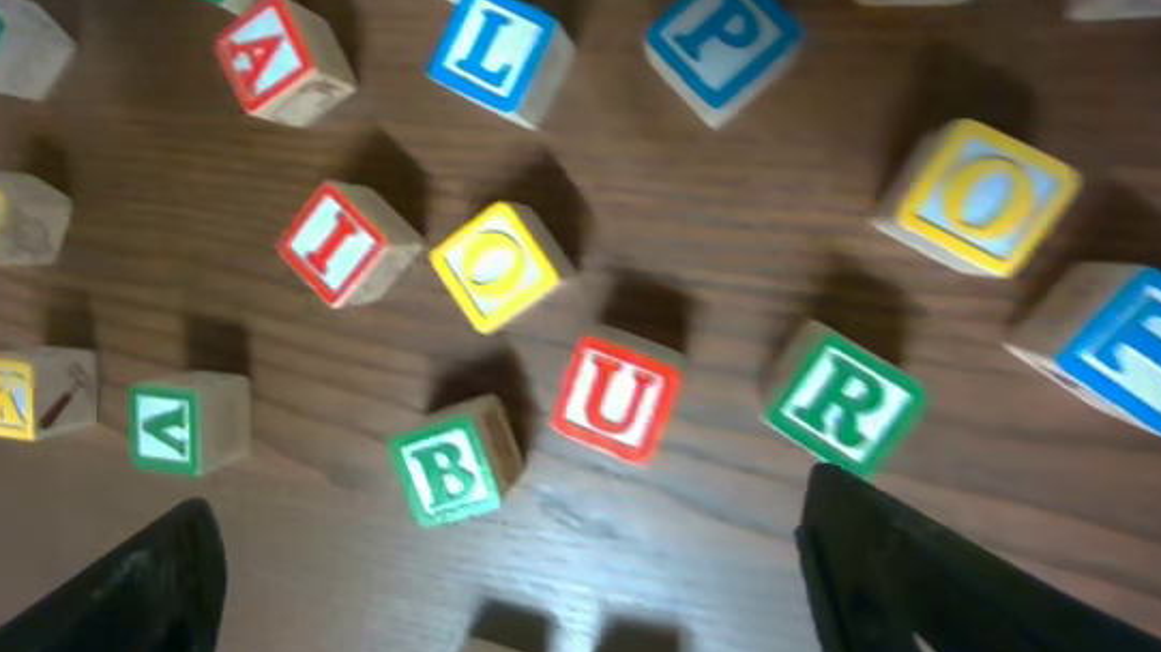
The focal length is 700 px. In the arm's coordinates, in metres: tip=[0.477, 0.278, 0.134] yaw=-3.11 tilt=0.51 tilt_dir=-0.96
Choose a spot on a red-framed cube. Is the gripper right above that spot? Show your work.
Red-framed cube: pixel (623, 376)
Where the gripper would land: (603, 412)
Offset right in the picture ≈ 0.005 m
Offset up in the picture ≈ 0.010 m
Picture right, in the arm's axes = (cos(yaw), sin(yaw)) = (cos(-3.11), sin(-3.11)) = (-1.000, -0.032)
Picture up, in the arm's axes = (-sin(yaw), cos(yaw)) = (0.032, -1.000)
Move = offset right × picture right + offset up × picture up = 0.005 × (-1.000, -0.032) + 0.010 × (0.032, -1.000) = (-0.005, -0.010) m
New position = tip + move = (0.477, 0.278) + (-0.005, -0.010) = (0.472, 0.268) m
Length of the move = √((-0.005)² + (-0.010)²) = 0.011 m
Lined up (within 0.02 m)? 0.011 < 0.02, so yes
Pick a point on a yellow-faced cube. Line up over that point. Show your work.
Yellow-faced cube: pixel (981, 196)
Where the gripper would land: (603, 412)
Offset right in the picture ≈ 0.092 m
Offset up in the picture ≈ 0.058 m
Picture right, in the arm's axes = (cos(yaw), sin(yaw)) = (cos(-3.11), sin(-3.11)) = (-1.000, -0.032)
Picture up, in the arm's axes = (-sin(yaw), cos(yaw)) = (0.032, -1.000)
Move = offset right × picture right + offset up × picture up = 0.092 × (-1.000, -0.032) + 0.058 × (0.032, -1.000) = (-0.090, -0.061) m
New position = tip + move = (0.477, 0.278) + (-0.090, -0.061) = (0.387, 0.217) m
Length of the move = √((-0.090)² + (-0.061)²) = 0.109 m
Already lined up (within 0.02 m)? 0.109 ≥ 0.02, so no
